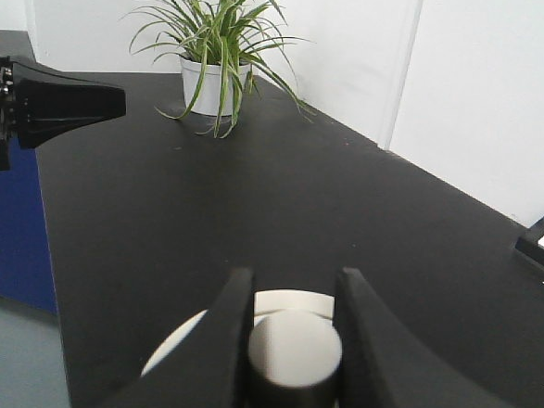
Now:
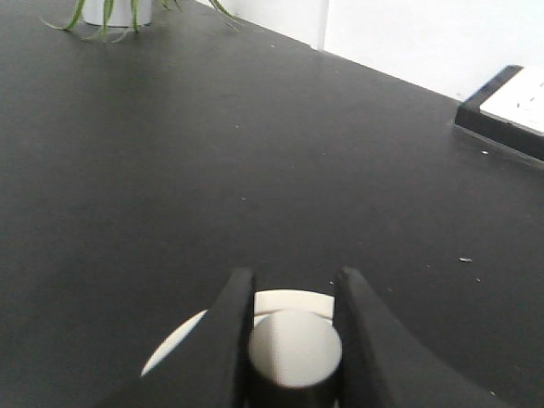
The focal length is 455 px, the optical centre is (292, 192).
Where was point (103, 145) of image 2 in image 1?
[269, 263]
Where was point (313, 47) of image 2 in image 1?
[380, 147]
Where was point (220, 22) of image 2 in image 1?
[292, 109]
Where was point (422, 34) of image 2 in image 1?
[483, 161]
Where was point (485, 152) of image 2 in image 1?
[543, 282]
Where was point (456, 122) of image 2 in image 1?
[517, 248]
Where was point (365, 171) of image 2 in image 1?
[461, 298]
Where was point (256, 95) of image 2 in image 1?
[355, 209]
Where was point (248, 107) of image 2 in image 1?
[355, 222]
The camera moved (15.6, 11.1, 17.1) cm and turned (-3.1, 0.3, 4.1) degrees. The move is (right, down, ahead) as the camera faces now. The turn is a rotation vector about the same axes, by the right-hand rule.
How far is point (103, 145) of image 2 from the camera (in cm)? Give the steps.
In image 1: (269, 263)
Lens distortion: small
Corrected for the turn = (269, 263) rotated by (3.1, -0.3, -4.1) degrees = (271, 240)
Disparity in x = 271 - 103 = 168 px
Pixels from centre = 271 - 292 = -21 px
Depth = (focal length * move right - pixels from centre * move ahead) / disparity = (455 * 15.6 - (-21) * 17.1) / 168 = (7098 - (-359.1)) / 168 = 7457.1 / 168 = 44.4 cm
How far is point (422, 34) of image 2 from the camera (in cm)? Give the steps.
In image 1: (483, 161)
Lens distortion: small
Corrected for the turn = (483, 161) rotated by (3.1, -0.3, -4.1) degrees = (478, 123)
Disparity in y = 123 - 34 = 89 px
Pixels from centre = 123 - 192 = -69 px
Depth = (focal length * move down - pixels from centre * move ahead) / disparity = (455 * 11.1 - (-69) * 17.1) / 89 = (5050.5 - (-1179.9)) / 89 = 6230.4 / 89 = 70.0 cm
